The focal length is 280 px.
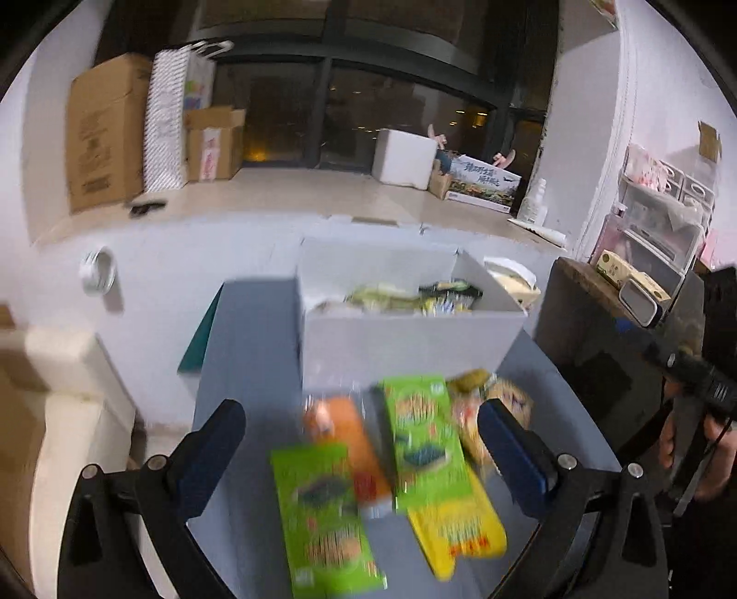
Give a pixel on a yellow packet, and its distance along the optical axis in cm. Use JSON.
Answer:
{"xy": [461, 530], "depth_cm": 19.8}

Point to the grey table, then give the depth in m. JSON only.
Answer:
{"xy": [249, 369], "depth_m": 0.341}

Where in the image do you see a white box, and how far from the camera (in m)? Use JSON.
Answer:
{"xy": [406, 341], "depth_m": 0.309}

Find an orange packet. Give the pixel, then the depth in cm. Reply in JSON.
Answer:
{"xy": [350, 443], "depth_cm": 27.3}

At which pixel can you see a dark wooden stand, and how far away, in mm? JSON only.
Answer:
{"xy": [585, 332], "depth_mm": 1006}

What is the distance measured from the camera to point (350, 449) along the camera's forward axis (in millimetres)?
266

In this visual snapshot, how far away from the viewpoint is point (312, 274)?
0.458 m

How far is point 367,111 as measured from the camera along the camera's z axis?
2.650ft

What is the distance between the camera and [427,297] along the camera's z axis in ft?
1.412

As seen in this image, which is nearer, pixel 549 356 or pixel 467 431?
pixel 467 431

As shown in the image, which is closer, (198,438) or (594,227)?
(198,438)

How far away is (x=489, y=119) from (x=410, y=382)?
1.159 meters

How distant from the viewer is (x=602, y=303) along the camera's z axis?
52.6 cm

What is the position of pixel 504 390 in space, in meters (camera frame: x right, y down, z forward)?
(0.198, 0.100, 0.355)

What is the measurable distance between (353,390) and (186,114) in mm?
773

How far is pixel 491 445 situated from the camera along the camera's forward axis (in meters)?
0.089

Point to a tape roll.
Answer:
(98, 275)

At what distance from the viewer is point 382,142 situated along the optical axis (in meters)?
0.781

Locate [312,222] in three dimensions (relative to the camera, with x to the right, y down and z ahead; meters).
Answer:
(-0.090, -0.169, 0.473)

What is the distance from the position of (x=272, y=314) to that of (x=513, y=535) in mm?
452

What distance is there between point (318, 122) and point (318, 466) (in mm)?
974

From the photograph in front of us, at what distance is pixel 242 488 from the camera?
220 mm

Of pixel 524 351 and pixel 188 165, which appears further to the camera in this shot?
pixel 188 165
